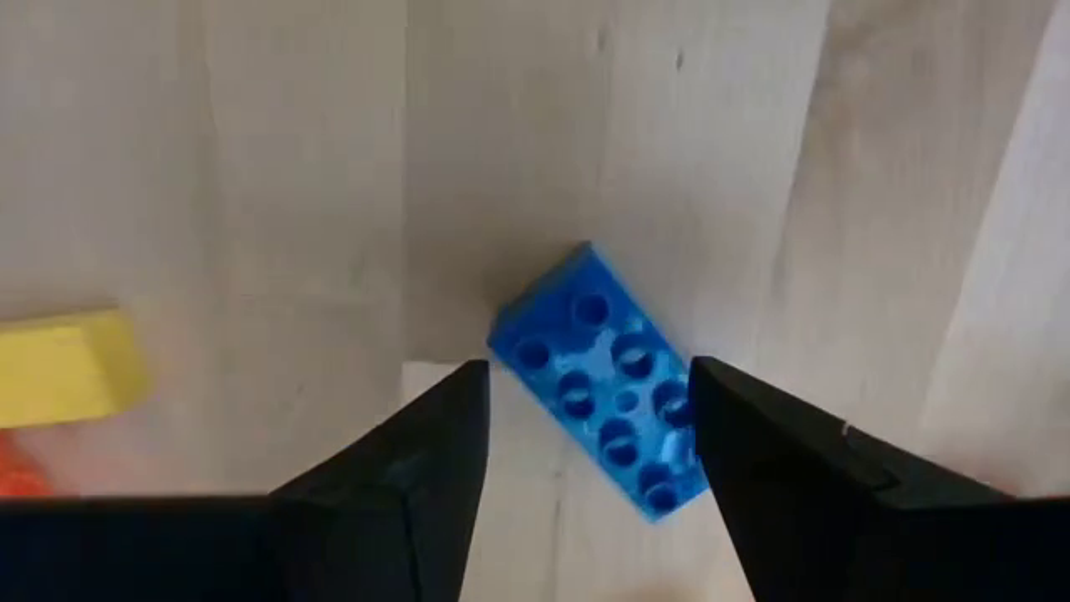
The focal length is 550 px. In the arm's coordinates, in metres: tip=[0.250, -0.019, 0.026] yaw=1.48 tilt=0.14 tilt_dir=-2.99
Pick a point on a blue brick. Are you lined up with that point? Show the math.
Blue brick: at (622, 423)
Going straight down, the gripper lands at: (582, 372)
Offset right in the picture: about 0.010 m
Offset up in the picture: about -0.013 m
Picture right, in the arm's axes = (cos(yaw), sin(yaw)) = (cos(1.48), sin(1.48)) = (0.091, 0.996)
Picture up, in the arm's axes = (-sin(yaw), cos(yaw)) = (-0.996, 0.091)
Move = offset right * picture right + offset up * picture up = 0.010 * (0.091, 0.996) + (-0.013) * (-0.996, 0.091) = (0.014, 0.009) m
New position = tip + move = (0.250, -0.019) + (0.014, 0.009) = (0.264, -0.010) m
Length of the move = sqrt(0.014^2 + 0.009^2) = 0.017 m
Lined up (within 0.02 m)? 0.017 < 0.02, so yes
